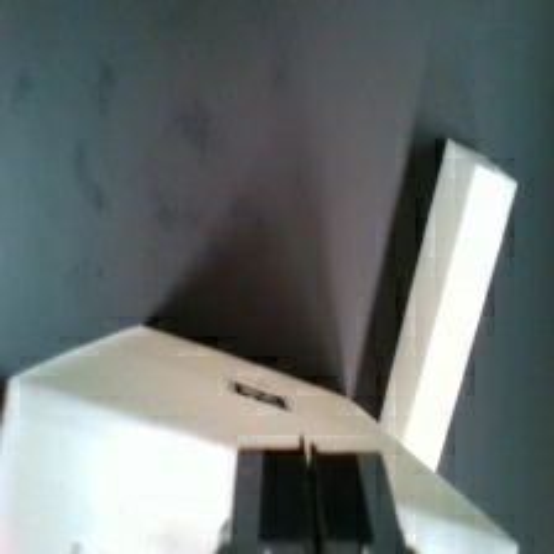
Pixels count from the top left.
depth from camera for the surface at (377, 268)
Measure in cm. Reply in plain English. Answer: I'd say 21.3 centimeters.
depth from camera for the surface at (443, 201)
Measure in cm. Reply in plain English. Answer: I'd say 19.5 centimeters.
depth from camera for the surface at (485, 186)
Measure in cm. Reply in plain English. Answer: I'd say 17.5 centimeters.
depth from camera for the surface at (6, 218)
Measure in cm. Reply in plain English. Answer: I'd say 19.9 centimeters.
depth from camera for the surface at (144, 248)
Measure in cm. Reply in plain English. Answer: I'd say 20.5 centimeters.
